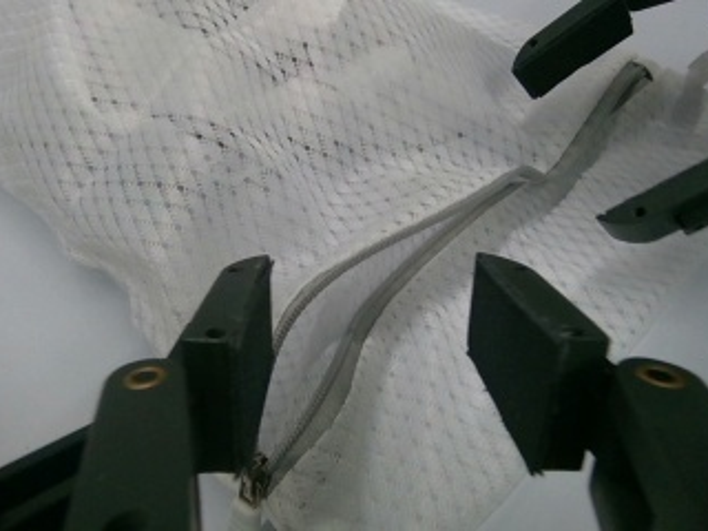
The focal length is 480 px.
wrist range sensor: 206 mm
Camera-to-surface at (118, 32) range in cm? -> 17.4 cm
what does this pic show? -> Black gripper fingers are over a white mesh fabric item with a partly open grey zipper, lying on a pale surface.
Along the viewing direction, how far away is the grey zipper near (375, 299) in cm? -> 16.6 cm
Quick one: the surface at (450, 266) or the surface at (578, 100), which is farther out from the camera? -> the surface at (578, 100)
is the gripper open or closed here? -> Open, with the fingers apart
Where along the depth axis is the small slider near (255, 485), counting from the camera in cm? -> 10.9 cm
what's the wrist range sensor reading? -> 206 mm
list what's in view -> A white mesh fabric item, a grey zipper with its slider, black gripper fingers and a pale surface.
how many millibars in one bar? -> There are 1000 millibars in one bar.
